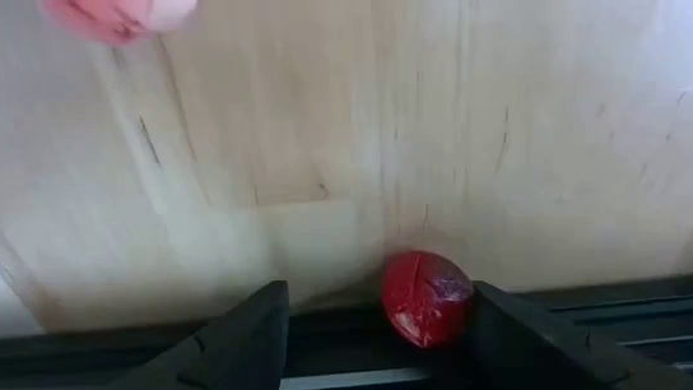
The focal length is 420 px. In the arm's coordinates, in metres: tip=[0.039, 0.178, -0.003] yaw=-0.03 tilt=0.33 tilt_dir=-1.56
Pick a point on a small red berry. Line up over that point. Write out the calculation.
Small red berry: pixel (427, 297)
Going straight down, the gripper lands at: (388, 298)
Offset right in the picture ≈ 0.008 m
Offset up in the picture ≈ 0.009 m
Picture right, in the arm's axes = (cos(yaw), sin(yaw)) = (cos(-0.03), sin(-0.03)) = (1.000, -0.030)
Picture up, in the arm's axes = (-sin(yaw), cos(yaw)) = (0.030, 1.000)
Move = offset right × picture right + offset up × picture up = 0.008 × (1.000, -0.030) + 0.009 × (0.030, 1.000) = (0.008, 0.009) m
Goal = tip + move = (0.039, 0.178) + (0.008, 0.009) = (0.047, 0.187) m
Length of the move = √(0.008² + 0.009²) = 0.012 m
Lined up to begin with (within 0.02 m)? 0.012 < 0.02, so yes
